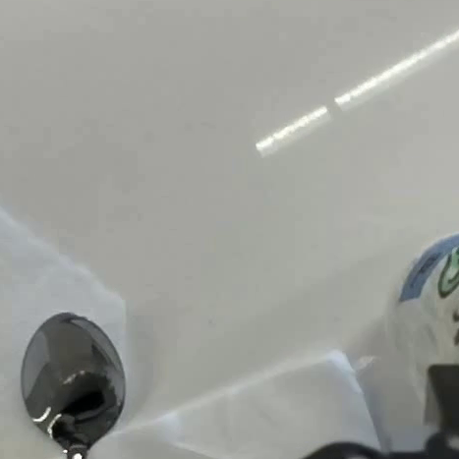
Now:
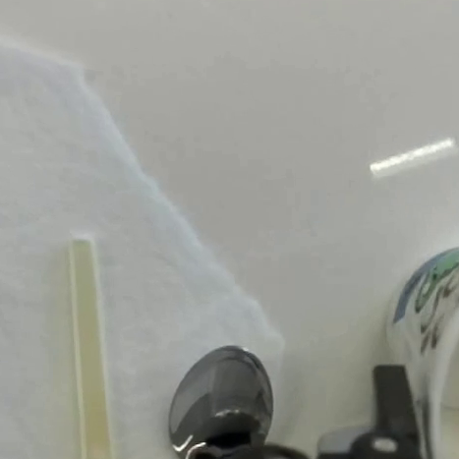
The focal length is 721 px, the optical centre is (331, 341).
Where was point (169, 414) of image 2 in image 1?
[22, 393]
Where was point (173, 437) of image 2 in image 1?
[32, 415]
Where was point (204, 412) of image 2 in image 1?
[52, 382]
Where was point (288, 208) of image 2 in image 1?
[94, 171]
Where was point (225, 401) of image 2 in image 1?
[67, 366]
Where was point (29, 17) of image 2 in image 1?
out of view
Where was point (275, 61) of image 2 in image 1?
[45, 28]
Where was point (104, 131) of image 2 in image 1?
out of view
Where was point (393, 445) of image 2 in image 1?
on the gripper
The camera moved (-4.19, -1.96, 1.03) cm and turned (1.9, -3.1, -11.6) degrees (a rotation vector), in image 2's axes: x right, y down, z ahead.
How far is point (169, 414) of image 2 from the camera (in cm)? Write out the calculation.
Match in image 1: (22, 393)
Lens distortion: small
With the camera's turn undone = (22, 393) rotated by (-1.9, 3.1, 11.6) degrees = (60, 357)
Disparity in x = 60 − 169 = -109 px
Pixels from centre = 60 − 331 = -271 px
Depth = (focal length × move right − pixels from centre × move ahead) ÷ disparity = (721 × (-4.19) − (-271) × 1.03) ÷ (-109) = (-3020.99 − (-279.13)) ÷ (-109) = -2741.86 ÷ (-109) = 25.2 cm
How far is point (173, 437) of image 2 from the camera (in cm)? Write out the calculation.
Match in image 1: (32, 415)
Lens distortion: small
With the camera's turn undone = (32, 415) rotated by (-1.9, 3.1, 11.6) degrees = (65, 381)
Disparity in x = 65 − 173 = -108 px
Pixels from centre = 65 − 331 = -266 px
Depth = (focal length × move right − pixels from centre × move ahead) ÷ disparity = (721 × (-4.19) − (-266) × 1.03) ÷ (-108) = (-3020.99 − (-273.98)) ÷ (-108) = -2747.01 ÷ (-108) = 25.4 cm
